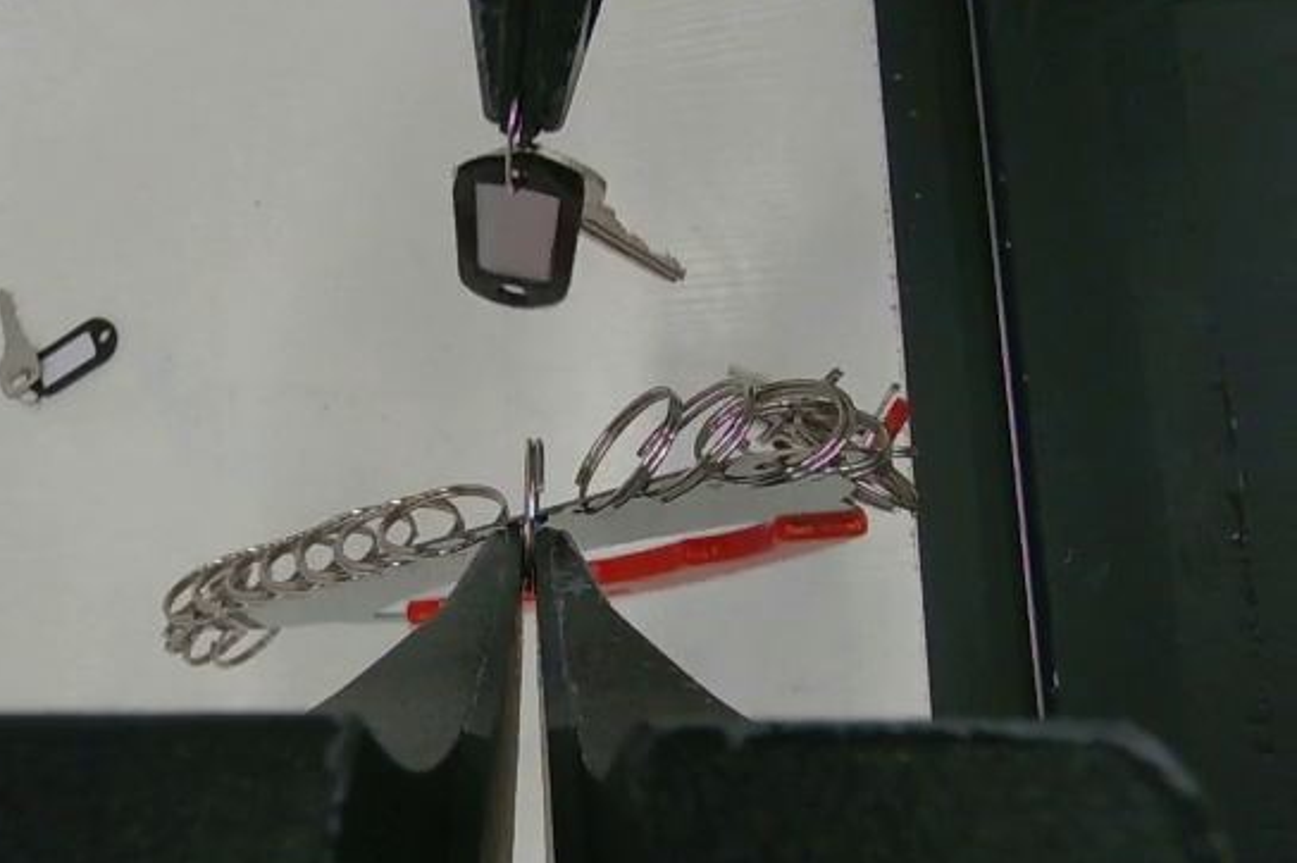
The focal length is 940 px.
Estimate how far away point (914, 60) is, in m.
0.35
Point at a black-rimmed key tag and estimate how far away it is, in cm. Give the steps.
Location: (516, 237)
Edges: (456, 228), (580, 228)
Span in the image = 580 - 456 = 124 px
Actual span: about 2.2 cm
Distance = focal length * actual span / span in the image = 940 * 2.2 / 124 = 16.7 cm
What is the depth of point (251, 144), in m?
0.41
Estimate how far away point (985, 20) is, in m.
0.35
